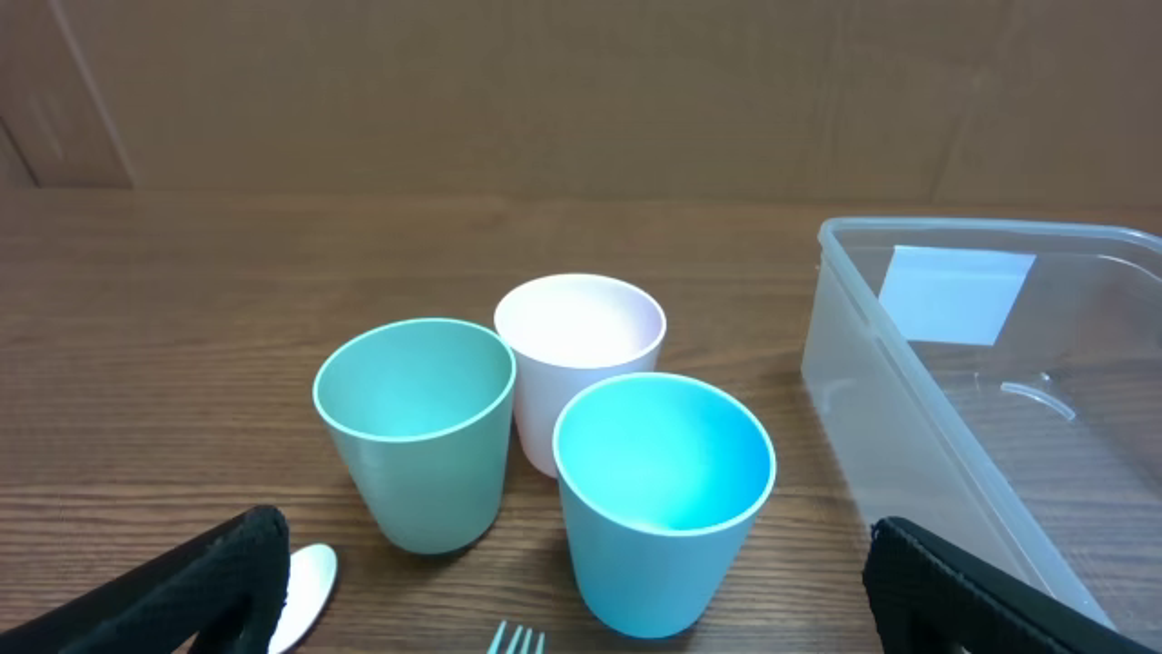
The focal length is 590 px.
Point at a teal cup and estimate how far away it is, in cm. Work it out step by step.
Location: (413, 384)
Opposite edges: (414, 320), (414, 551)
Size in the image = 551 - 320 = 231 px
True size ≈ 9.9 cm
Distance from the camera = focal length * true size / size in the image = 590 * 9.9 / 231 = 25.3 cm
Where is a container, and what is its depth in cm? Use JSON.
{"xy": [983, 356], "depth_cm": 36.7}
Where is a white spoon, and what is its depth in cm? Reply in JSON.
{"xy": [313, 562], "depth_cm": 25.0}
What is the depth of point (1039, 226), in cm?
32.4
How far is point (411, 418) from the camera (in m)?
0.28
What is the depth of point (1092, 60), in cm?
52.6
